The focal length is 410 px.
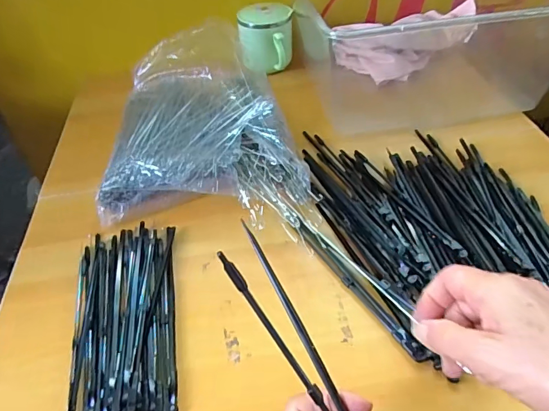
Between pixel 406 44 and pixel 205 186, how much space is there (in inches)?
15.28

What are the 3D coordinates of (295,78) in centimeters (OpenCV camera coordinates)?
(3.1, -18.8, 61.1)

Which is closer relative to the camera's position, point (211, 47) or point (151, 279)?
point (151, 279)

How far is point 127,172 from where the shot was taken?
0.428 metres

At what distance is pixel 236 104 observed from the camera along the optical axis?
48.7 cm

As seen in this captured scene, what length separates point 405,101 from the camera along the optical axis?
1.796 ft

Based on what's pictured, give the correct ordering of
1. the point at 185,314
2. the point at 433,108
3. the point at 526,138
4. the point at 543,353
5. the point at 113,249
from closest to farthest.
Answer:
the point at 543,353
the point at 185,314
the point at 113,249
the point at 526,138
the point at 433,108

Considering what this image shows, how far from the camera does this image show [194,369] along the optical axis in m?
0.318

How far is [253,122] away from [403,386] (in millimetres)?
304

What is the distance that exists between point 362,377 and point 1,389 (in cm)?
27.0

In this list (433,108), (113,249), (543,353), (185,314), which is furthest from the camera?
(433,108)

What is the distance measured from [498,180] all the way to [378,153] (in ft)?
0.415

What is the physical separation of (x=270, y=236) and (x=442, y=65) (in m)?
0.409

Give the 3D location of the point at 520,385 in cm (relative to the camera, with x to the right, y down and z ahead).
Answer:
(11.9, 8.7, 20.0)

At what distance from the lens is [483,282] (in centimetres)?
24.0

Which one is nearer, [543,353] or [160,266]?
[543,353]

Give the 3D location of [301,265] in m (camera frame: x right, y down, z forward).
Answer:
(0.025, 0.055, 0.380)

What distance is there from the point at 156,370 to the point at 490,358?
0.754ft

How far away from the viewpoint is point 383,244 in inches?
14.52

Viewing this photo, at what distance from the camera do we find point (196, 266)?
38.6cm

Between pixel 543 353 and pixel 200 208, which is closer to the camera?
pixel 543 353

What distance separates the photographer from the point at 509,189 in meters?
0.421

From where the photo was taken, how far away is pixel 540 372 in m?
0.194
